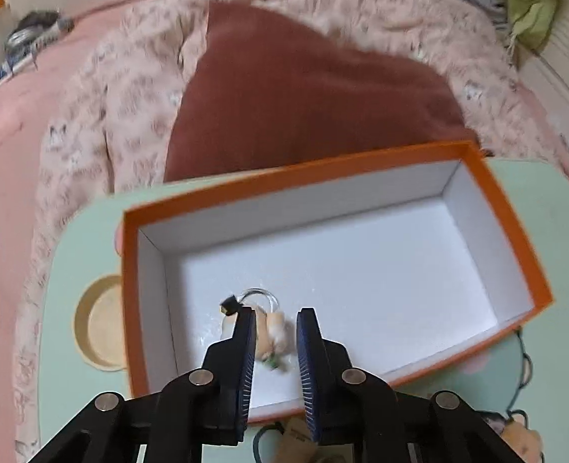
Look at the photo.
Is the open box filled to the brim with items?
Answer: No, it is mostly empty.
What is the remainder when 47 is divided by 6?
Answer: 5
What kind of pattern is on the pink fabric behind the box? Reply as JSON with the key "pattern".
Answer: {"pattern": "floral"}
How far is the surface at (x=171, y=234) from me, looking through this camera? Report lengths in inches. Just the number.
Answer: 7.7
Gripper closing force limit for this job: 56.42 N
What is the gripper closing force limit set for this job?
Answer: 56.42 N
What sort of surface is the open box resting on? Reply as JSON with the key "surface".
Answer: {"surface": "patterned fabric"}
